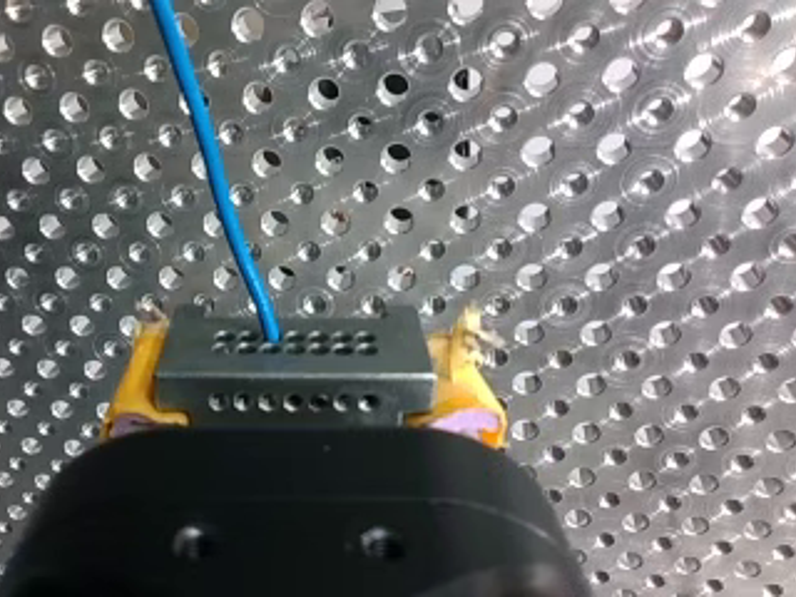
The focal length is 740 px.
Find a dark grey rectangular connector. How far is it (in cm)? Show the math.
Position in the image: (347, 374)
Endpoints: (160, 365), (431, 365)
Size in pixels = 431 - 160 = 271 px
True size: about 4.3 cm
Depth = focal length * true size / size in pixels = 740 * 4.3 / 271 = 11.7 cm
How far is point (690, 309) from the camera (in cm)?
22.7
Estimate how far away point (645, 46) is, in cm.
19.4
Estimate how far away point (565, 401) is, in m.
0.253
